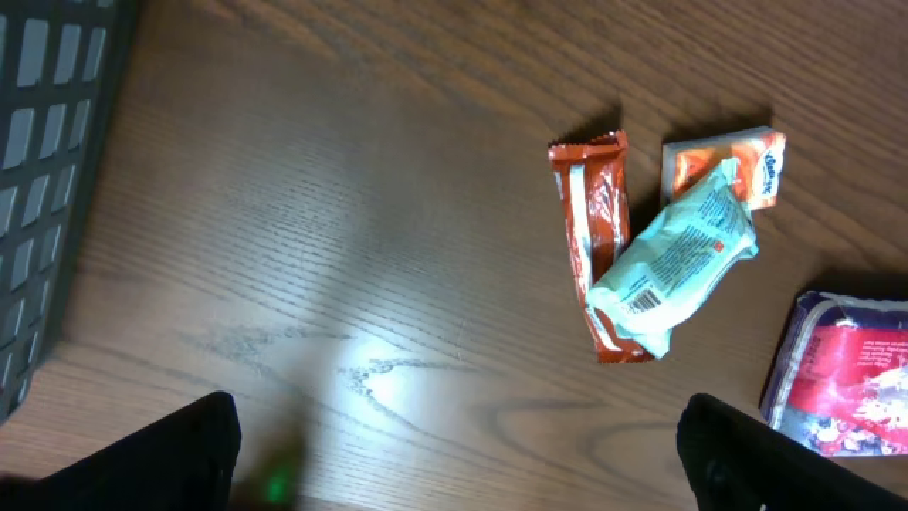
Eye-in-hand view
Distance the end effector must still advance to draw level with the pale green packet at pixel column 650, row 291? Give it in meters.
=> I'd say 0.181 m.
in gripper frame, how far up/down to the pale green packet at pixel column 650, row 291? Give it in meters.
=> Shift 0.076 m down.
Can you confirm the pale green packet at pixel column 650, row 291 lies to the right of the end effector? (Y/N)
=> Y
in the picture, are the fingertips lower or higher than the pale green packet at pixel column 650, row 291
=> In the picture, the fingertips appear lower than the pale green packet at pixel column 650, row 291.
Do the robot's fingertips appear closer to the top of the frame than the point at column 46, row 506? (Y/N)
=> Y.
